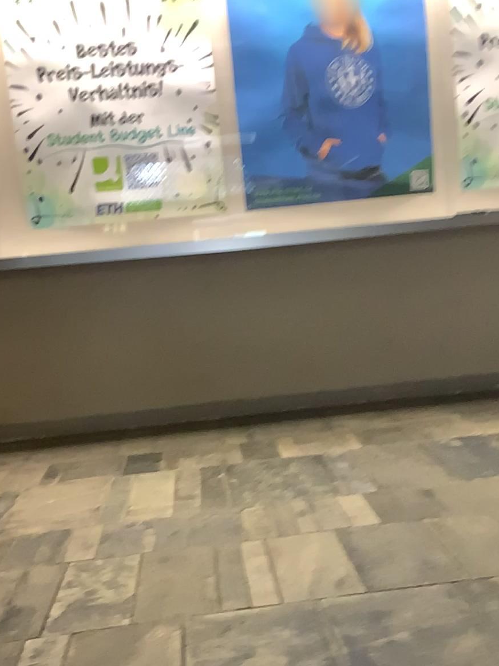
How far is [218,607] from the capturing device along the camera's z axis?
74.4 inches

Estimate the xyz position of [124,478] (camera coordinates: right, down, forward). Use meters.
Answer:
(-0.43, 0.50, 3.12)

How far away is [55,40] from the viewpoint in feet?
12.7

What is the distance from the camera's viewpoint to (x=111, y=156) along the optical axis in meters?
3.93

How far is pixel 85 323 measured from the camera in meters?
4.02

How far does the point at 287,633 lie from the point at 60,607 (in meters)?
0.54

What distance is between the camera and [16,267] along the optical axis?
12.9 feet

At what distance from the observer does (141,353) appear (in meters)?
4.05

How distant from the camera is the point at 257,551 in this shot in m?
2.23

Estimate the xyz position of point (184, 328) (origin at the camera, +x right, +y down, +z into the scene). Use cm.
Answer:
(-29, -2, 406)

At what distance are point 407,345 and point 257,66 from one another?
1374 millimetres

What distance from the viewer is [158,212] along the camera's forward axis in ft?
13.0

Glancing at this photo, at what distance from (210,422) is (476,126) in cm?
175

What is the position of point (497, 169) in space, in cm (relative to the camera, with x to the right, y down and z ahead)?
(110, -72, 407)

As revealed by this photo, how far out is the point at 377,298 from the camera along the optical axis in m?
4.12

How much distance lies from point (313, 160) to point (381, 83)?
44cm
